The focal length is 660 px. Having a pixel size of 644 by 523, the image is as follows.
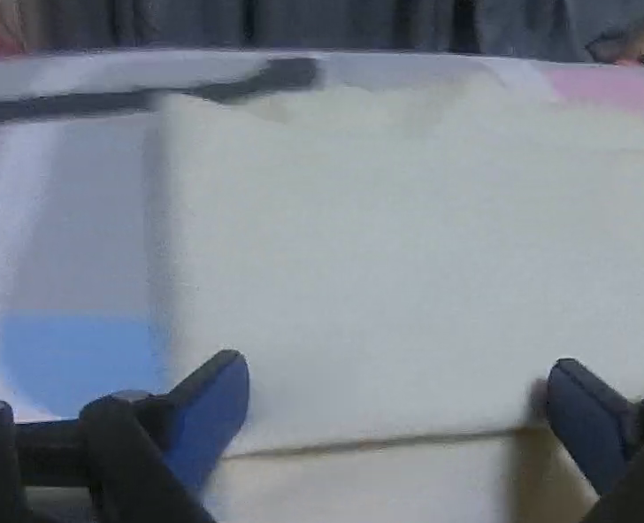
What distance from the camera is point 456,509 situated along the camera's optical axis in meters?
0.14

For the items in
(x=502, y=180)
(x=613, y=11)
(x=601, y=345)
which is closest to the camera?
(x=601, y=345)

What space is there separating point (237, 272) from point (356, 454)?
6.4cm

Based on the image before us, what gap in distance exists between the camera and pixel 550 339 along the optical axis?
0.548ft

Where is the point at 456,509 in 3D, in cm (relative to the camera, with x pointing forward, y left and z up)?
(14.0, -2.9, -5.6)

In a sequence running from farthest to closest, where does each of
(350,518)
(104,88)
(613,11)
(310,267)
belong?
(613,11), (104,88), (310,267), (350,518)

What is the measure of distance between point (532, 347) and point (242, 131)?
12.7cm

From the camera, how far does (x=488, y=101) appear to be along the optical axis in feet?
0.88

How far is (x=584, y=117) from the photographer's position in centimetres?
26.5

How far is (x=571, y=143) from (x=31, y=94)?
0.768 ft

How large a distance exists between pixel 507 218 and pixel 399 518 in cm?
10.8

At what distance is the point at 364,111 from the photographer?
0.834 ft

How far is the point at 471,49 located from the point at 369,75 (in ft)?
3.02

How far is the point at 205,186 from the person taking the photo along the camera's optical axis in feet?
0.70

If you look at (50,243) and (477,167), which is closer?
(50,243)

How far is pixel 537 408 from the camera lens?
15.2 cm

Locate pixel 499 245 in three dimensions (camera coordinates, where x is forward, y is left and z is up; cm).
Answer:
(19.8, -5.4, 0.5)

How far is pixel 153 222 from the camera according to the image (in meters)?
0.21

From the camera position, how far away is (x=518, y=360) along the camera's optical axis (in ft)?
0.53

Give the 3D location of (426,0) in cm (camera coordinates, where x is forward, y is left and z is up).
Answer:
(109.9, -17.9, 46.1)

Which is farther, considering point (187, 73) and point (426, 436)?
point (187, 73)

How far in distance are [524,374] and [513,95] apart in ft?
0.51

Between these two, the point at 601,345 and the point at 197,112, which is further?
the point at 197,112
